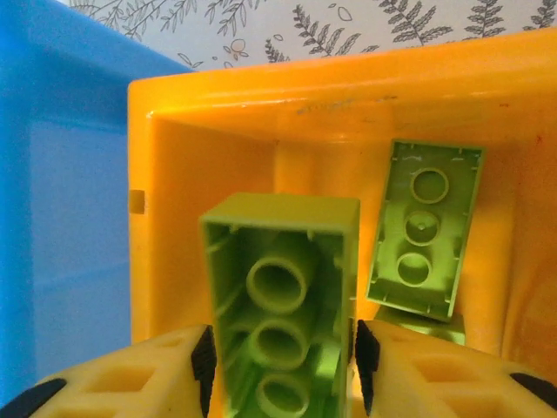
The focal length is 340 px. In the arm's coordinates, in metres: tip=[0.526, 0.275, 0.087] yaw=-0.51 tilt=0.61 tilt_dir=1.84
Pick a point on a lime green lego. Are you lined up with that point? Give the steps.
Lime green lego: at (283, 287)
Where the gripper would land if lowered straight down: (285, 338)
Gap right in the picture: about 0.003 m
Gap up in the picture: about 0.017 m
Picture right, in the arm's axes = (cos(yaw), sin(yaw)) = (cos(-0.51), sin(-0.51)) = (0.873, -0.488)
Picture up, in the arm's axes = (-sin(yaw), cos(yaw)) = (0.488, 0.873)
Move = gap right * picture right + gap up * picture up = 0.003 * (0.873, -0.488) + 0.017 * (0.488, 0.873) = (0.011, 0.013) m
Goal = tip + move = (0.526, 0.275) + (0.011, 0.013) = (0.537, 0.288) m
Distance to move = sqrt(0.011^2 + 0.013^2) = 0.017 m
Lined up (within 0.02 m)? 0.017 < 0.02, so yes
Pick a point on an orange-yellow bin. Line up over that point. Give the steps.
Orange-yellow bin: at (191, 165)
Where the gripper would land if lowered straight down: (285, 338)
Gap right in the picture: about -0.032 m
Gap up in the picture: about 0.050 m
Picture right, in the arm's axes = (cos(yaw), sin(yaw)) = (cos(-0.51), sin(-0.51)) = (0.873, -0.488)
Picture up, in the arm's axes = (-sin(yaw), cos(yaw)) = (0.488, 0.873)
Move = gap right * picture right + gap up * picture up = -0.032 * (0.873, -0.488) + 0.050 * (0.488, 0.873) = (-0.004, 0.059) m
Goal = tip + move = (0.526, 0.275) + (-0.004, 0.059) = (0.522, 0.334) m
Distance to move = sqrt((-0.004)^2 + 0.059^2) = 0.059 m
Lined up before the move (within 0.02 m)? 0.059 >= 0.02, so no
